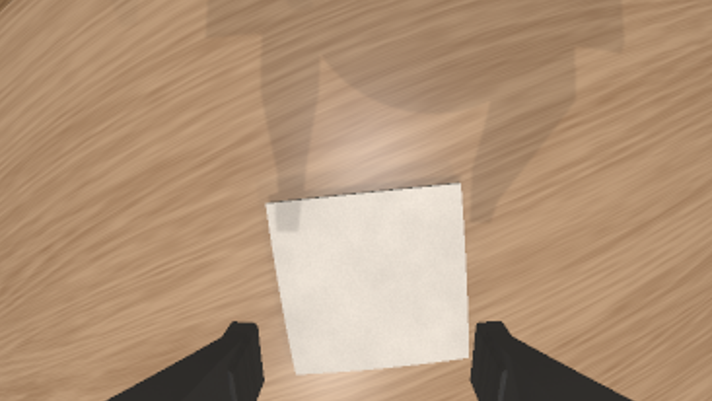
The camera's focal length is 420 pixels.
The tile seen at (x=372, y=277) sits 15.4 cm from the camera.
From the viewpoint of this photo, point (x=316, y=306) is 15.6 cm away.
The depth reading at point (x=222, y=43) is 14.7 cm.
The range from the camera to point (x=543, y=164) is 15.0 cm.
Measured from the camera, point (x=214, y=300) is 16.2 cm away.
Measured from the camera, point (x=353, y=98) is 14.8 cm away.
